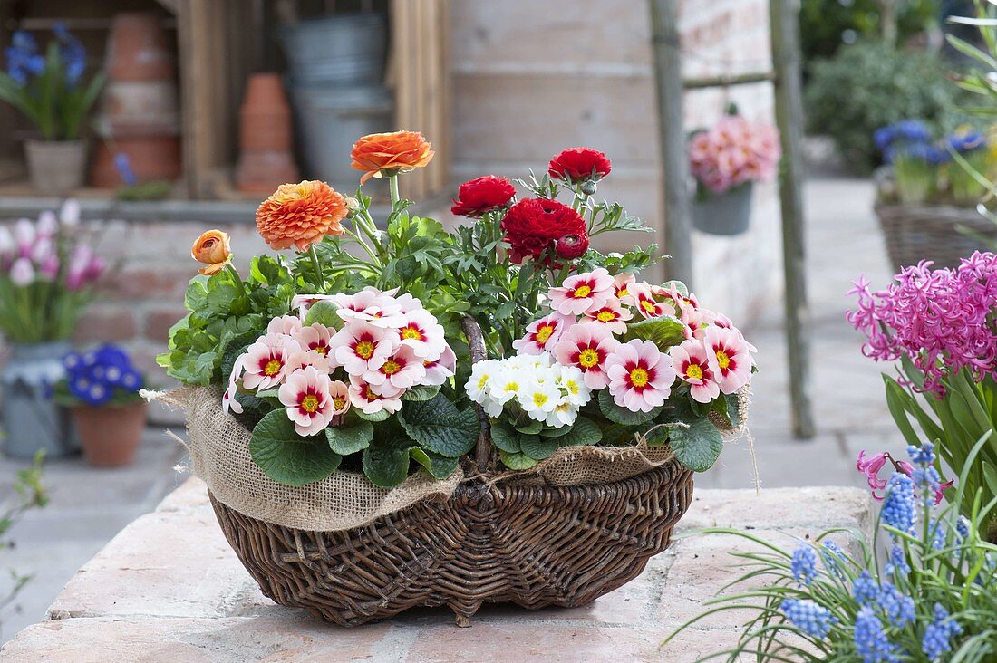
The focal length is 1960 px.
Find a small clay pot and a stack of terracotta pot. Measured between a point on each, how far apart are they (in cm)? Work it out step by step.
Small clay pot: pixel (110, 433), depth ≈ 269.9 cm
Stack of terracotta pot: pixel (139, 102), depth ≈ 287.7 cm
Difference across the image ≈ 47.6 cm
Depth difference = 287.7 − 269.9 = 17.8 cm
Total distance = √(difference across the image² + depth difference²) = √(47.6² + 17.8²) = 50.8 cm
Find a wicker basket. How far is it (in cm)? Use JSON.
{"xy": [470, 544], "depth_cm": 160.9}
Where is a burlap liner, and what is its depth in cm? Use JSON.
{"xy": [358, 492], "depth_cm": 158.5}
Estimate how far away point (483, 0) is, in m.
2.806
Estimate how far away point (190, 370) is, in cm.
163.2
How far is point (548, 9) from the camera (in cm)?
278.1
